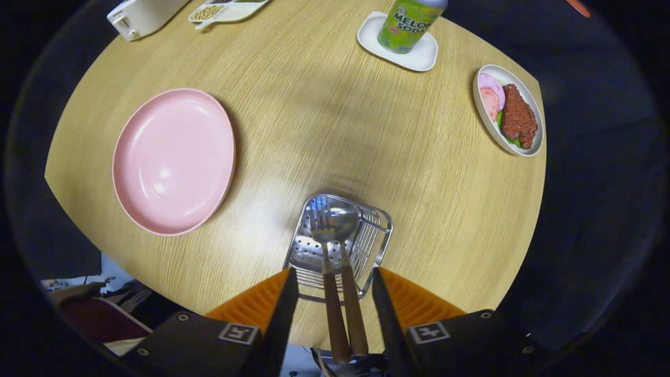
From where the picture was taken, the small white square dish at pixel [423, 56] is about 29.5 centimetres away.
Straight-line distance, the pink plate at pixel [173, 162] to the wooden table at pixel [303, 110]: 19.6 centimetres.
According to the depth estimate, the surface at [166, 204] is 24.3 centimetres from the camera.
